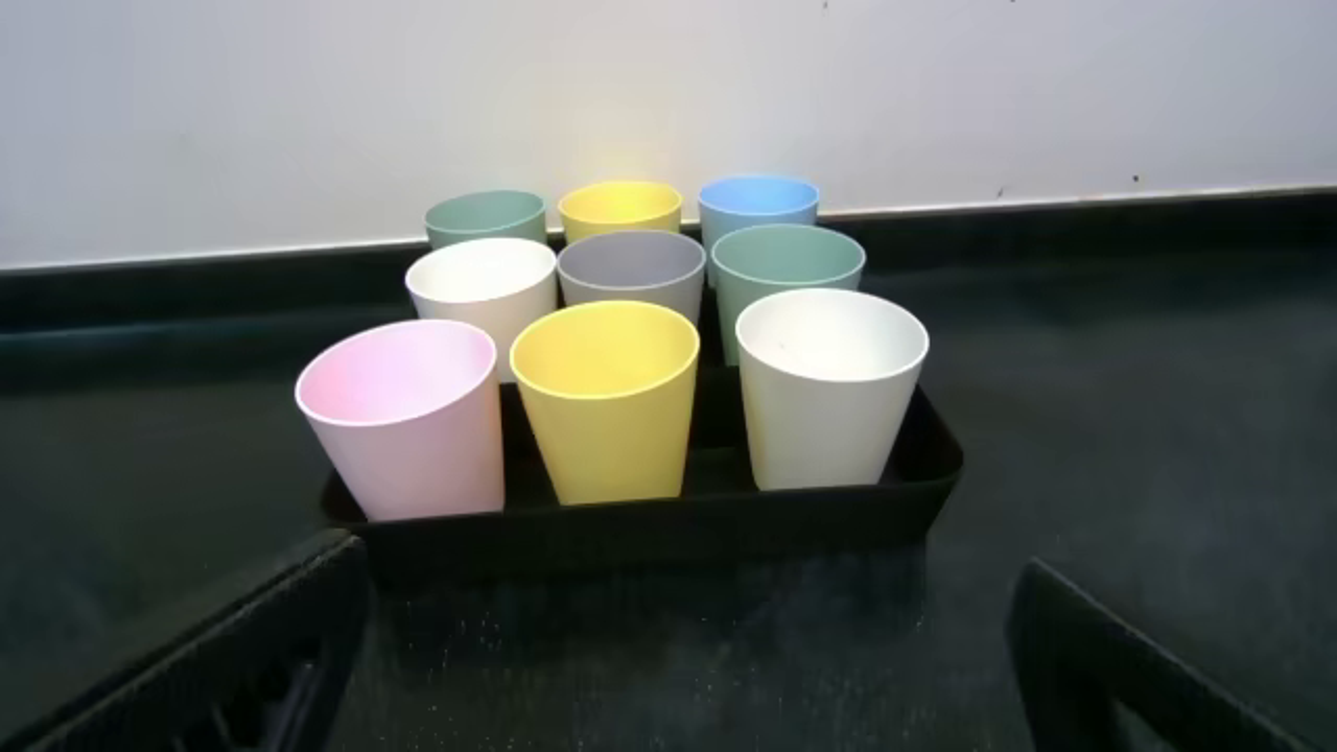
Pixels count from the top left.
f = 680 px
[INFO] width (the white cup at pixel (832,343)): 0.063 meters
[INFO] depth reading for the pale green cup at pixel (773,260): 0.366 meters
[INFO] camera proximity the black tray at pixel (725,523) vs the grey cup at pixel (634,264): The black tray
[INFO] 3D dist the black tray at pixel (725,523) to the pale green cup at pixel (773,260): 0.161 meters
[INFO] true distance the white cup at pixel (832,343) to the grey cup at pixel (634,264): 0.117 meters
